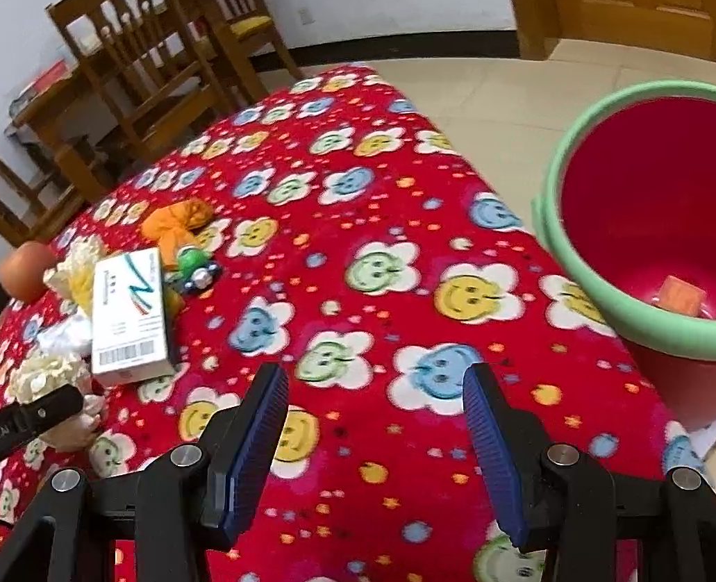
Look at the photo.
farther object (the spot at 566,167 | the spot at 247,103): the spot at 247,103
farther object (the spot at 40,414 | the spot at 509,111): the spot at 509,111
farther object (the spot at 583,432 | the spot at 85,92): the spot at 85,92
